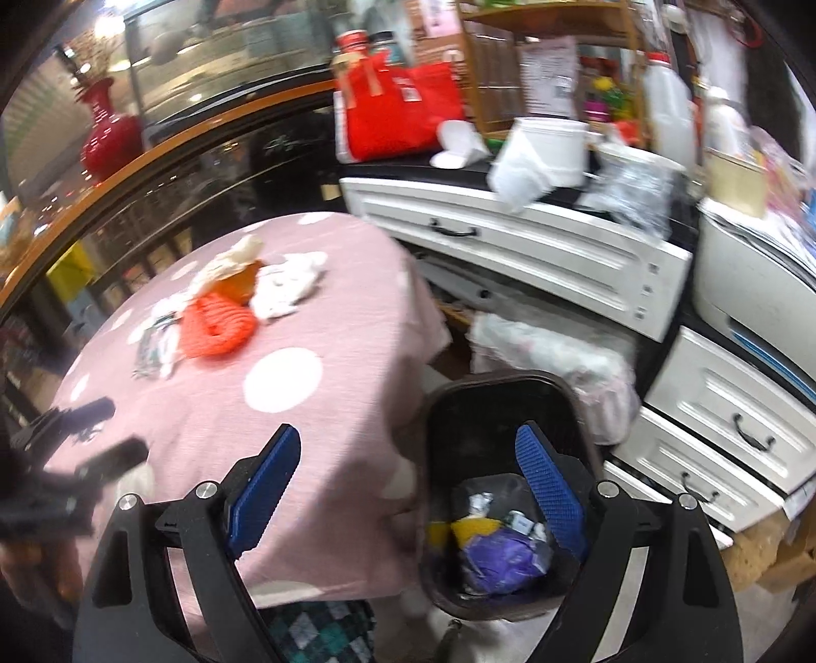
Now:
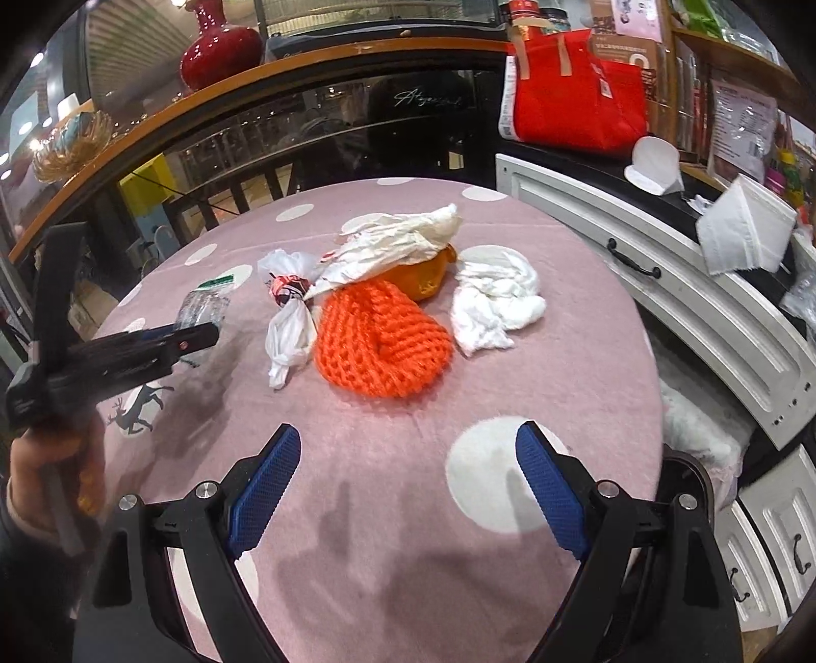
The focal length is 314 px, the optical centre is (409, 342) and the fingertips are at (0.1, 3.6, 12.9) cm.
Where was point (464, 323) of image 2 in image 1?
[260, 304]
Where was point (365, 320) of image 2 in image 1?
[201, 317]
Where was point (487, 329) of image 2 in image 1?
[275, 304]
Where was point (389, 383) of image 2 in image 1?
[211, 345]
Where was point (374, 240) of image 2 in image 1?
[203, 271]
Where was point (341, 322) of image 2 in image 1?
[189, 322]
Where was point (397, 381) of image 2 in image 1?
[214, 343]
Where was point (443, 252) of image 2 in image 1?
[253, 265]
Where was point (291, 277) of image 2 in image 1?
[172, 312]
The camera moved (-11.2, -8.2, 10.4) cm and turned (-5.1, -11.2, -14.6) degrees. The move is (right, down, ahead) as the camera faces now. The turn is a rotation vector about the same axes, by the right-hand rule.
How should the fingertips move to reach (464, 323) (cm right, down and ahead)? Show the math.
Match in image 1: (260, 304)
Lens distortion: too large to triangulate
Depth by eye ~ 20.2 cm
Right of the camera = (x - centre x) * depth / focal length = (464 - 409) * 20.2 / 314 = 3.5 cm
Down from the camera = (y - centre y) * depth / focal length = (323 - 342) * 20.2 / 314 = -1.2 cm
From the fingertips = (right, down, depth) - fingertips = (3.5, -1.2, 20.2) - (0.1, 3.6, 12.9) = (3.4, -4.8, 7.3) cm
Is that point where the fingertips would close? no
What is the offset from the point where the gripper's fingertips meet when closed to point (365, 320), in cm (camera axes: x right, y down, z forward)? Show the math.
Match in image 1: (201, 317)
Lens distortion: too large to triangulate
Depth by eye ~ 18.8 cm
Right of the camera = (x - centre x) * depth / focal length = (365 - 409) * 18.8 / 314 = -2.6 cm
Down from the camera = (y - centre y) * depth / focal length = (320 - 342) * 18.8 / 314 = -1.3 cm
From the fingertips = (right, down, depth) - fingertips = (-2.6, -1.3, 18.8) - (0.1, 3.6, 12.9) = (-2.7, -4.9, 5.9) cm
Is that point where the fingertips would close? no
